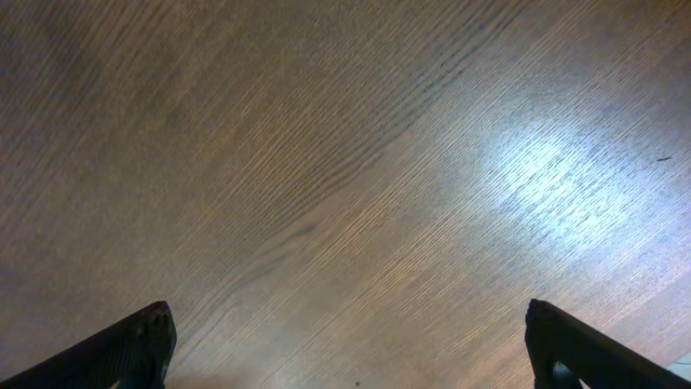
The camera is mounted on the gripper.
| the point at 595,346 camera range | 69 mm. |
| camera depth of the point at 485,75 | 248 mm. |
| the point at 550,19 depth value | 237 mm. |
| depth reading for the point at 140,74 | 236 mm. |
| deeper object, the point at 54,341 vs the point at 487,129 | The point at 54,341. |
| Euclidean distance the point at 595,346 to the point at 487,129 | 216 mm. |
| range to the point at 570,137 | 267 mm. |
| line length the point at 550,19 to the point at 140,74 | 281 mm. |
